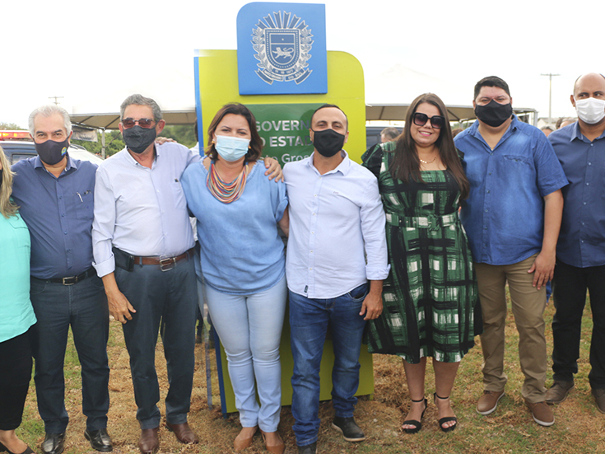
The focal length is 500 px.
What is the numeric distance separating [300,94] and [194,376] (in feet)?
9.04

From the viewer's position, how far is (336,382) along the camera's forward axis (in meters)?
3.17

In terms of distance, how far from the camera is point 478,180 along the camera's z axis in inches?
121

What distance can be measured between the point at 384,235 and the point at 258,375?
115cm

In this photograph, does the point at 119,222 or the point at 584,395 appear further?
the point at 584,395

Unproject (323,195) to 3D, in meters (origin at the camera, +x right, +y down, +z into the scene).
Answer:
(0.12, -0.18, 2.78)

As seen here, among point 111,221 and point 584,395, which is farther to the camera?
point 584,395

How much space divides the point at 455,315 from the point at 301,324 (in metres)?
0.92

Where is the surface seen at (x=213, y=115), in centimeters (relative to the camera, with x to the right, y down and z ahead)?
(-57, -72, 325)

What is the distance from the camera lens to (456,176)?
2863 mm

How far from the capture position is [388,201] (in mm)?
2886

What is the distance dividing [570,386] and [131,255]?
10.6 feet

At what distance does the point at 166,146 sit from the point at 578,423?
3.23 meters

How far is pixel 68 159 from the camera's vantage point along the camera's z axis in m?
2.99

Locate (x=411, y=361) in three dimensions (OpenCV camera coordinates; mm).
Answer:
(671, 821, 3003)

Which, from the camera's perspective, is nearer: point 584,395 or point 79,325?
point 79,325

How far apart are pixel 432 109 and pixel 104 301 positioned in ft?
7.46

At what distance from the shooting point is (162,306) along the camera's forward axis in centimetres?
300

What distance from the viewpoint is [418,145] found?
9.54 ft

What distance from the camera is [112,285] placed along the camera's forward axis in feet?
9.36

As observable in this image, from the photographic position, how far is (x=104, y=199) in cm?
284
